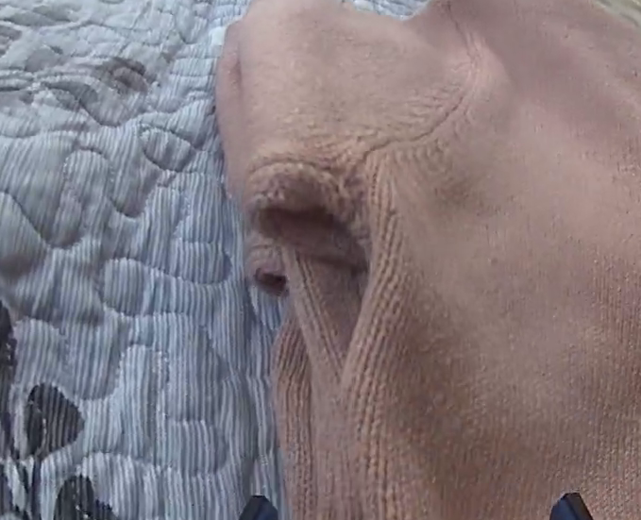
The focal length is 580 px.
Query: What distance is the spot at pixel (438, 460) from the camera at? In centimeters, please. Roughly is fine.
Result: 13 centimeters
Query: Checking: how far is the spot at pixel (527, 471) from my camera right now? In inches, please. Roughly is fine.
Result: 6 inches
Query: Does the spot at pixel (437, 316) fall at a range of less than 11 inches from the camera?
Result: Yes
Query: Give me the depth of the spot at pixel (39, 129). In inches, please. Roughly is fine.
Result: 7 inches
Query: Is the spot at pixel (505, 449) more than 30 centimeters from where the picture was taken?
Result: No
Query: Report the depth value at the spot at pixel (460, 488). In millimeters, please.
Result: 132 millimeters
